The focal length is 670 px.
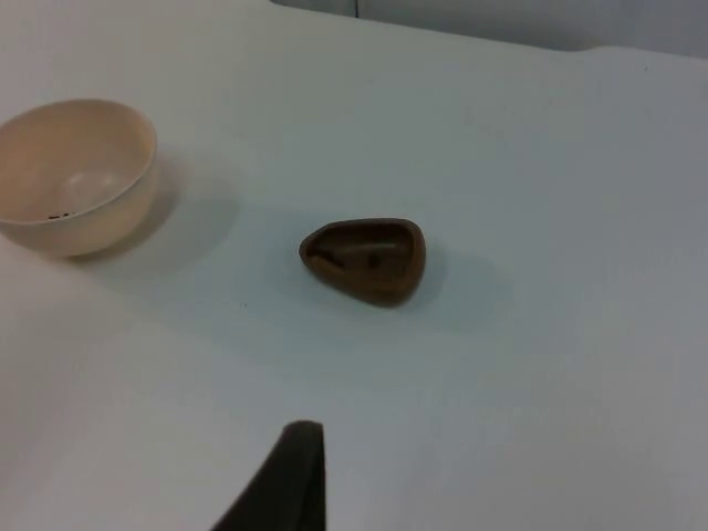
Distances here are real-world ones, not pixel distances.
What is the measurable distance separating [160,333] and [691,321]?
1.224 feet

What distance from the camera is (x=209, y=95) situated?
678 mm

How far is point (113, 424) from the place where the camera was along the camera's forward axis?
0.439m

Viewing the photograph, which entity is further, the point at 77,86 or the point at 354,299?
the point at 77,86

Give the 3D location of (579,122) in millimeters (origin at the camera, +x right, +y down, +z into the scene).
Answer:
(207, -149, 622)

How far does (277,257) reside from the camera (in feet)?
1.738

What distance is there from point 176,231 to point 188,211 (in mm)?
24

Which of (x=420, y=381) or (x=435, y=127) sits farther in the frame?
(x=435, y=127)

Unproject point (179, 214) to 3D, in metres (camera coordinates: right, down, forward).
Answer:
(-0.145, -0.059, 0.567)

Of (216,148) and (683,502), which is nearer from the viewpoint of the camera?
(683,502)

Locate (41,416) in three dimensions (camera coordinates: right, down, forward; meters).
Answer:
(-0.204, 0.086, 0.446)

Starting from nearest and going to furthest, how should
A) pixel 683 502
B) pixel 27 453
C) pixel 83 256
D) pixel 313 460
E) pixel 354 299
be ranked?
pixel 313 460, pixel 683 502, pixel 27 453, pixel 354 299, pixel 83 256

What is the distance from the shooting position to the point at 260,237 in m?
0.545

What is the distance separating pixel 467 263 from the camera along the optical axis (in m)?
0.515

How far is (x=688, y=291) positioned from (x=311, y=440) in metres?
0.453

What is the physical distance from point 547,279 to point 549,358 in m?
0.072

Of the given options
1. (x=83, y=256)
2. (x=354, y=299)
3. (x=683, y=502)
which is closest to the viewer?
(x=683, y=502)

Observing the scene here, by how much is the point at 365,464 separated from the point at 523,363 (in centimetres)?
12.8

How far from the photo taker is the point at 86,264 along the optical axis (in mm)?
534

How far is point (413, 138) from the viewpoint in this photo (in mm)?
618

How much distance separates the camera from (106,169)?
0.587 m

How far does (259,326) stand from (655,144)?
383mm

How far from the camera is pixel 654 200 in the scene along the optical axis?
0.551 meters
